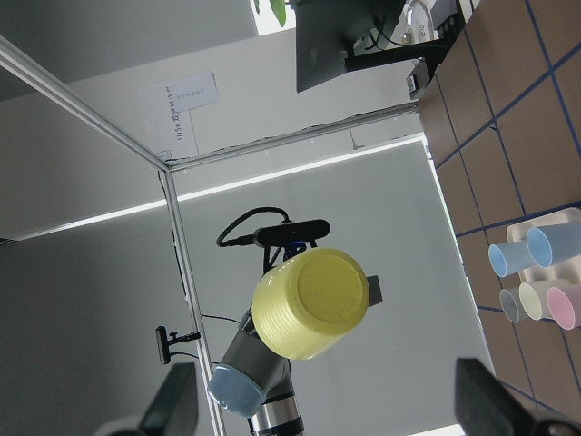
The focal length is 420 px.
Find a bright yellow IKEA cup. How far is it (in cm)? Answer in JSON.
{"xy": [311, 299], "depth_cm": 30.1}
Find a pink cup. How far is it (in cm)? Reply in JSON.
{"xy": [564, 300], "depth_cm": 74.3}
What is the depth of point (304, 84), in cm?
143.1
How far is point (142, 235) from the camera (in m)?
2.67
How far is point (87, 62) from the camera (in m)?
2.90
